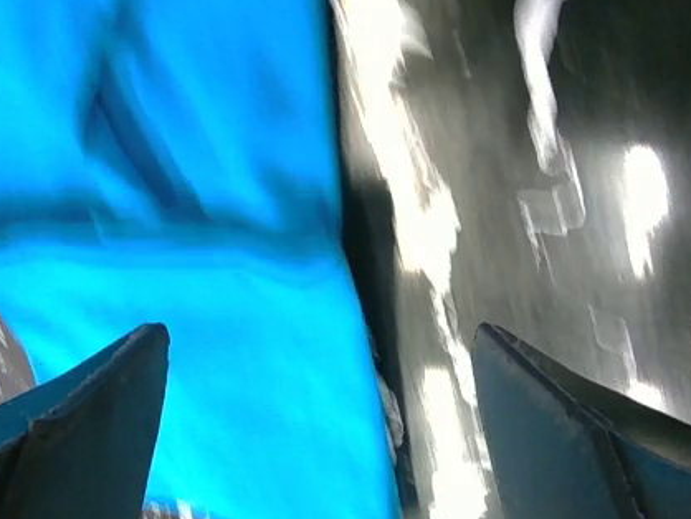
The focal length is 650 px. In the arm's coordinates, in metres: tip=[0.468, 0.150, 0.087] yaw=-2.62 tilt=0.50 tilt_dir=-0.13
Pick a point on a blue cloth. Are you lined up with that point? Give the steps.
Blue cloth: at (85, 30)
Going straight down, the gripper lands at: (412, 198)
Error right in the image ≈ -0.109 m
Error up in the image ≈ 0.045 m
Image right, in the arm's axes = (cos(yaw), sin(yaw)) = (cos(-2.62), sin(-2.62)) = (-0.867, -0.498)
Image up, in the arm's axes = (-sin(yaw), cos(yaw)) = (0.498, -0.867)
Move = error right · image right + error up · image up = -0.109 · (-0.867, -0.498) + 0.045 · (0.498, -0.867) = (0.117, 0.015) m
Goal = tip + move = (0.468, 0.150) + (0.117, 0.015) = (0.585, 0.165) m
Length of the move = √(0.117² + 0.015²) = 0.118 m
Lined up (within 0.02 m)? 0.118 ≥ 0.02, so no
